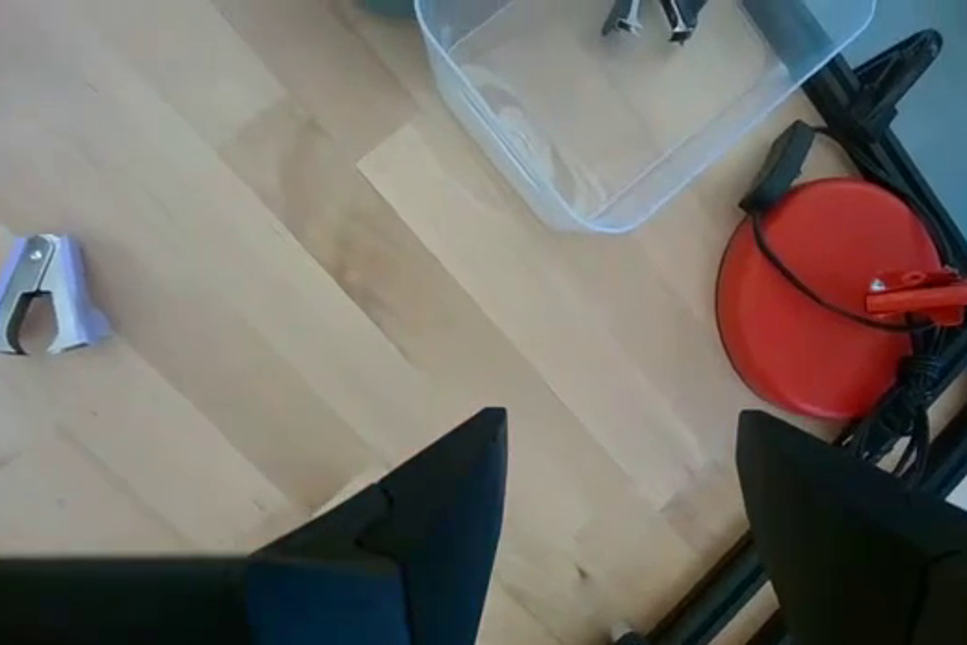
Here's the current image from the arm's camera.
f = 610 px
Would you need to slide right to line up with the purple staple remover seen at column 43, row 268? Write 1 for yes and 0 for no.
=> 0
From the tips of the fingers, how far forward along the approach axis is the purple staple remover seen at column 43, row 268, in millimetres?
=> 166 millimeters.
